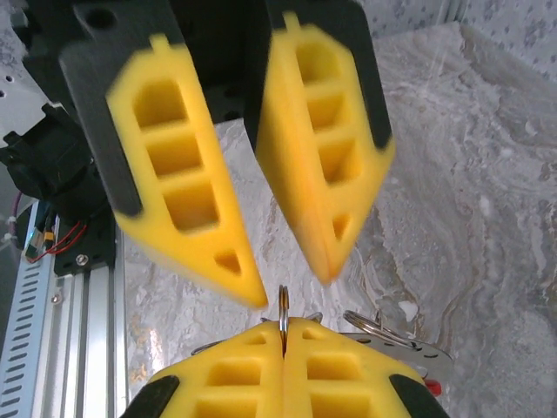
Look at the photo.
Input: Give the depth of point (410, 248) relative to the camera. Use millimeters.
Output: 397 mm
Input: In this picture, how far from the camera is point (202, 246)? Use millimeters.
Output: 75 mm
Input: Depth ordering question: point (117, 191) in front of point (443, 122) relative to the camera? Return a boolean.
Output: true
Input: Compute the depth of point (496, 171) in camera coordinates. Use millimeters.
Output: 456 mm
Input: Is the distance from the camera to point (371, 350) greater than the distance to point (444, 343)? Return a boolean.
Output: false
Input: How far does point (443, 122) sit from point (496, 171)? Use millimeters.
Output: 115 mm
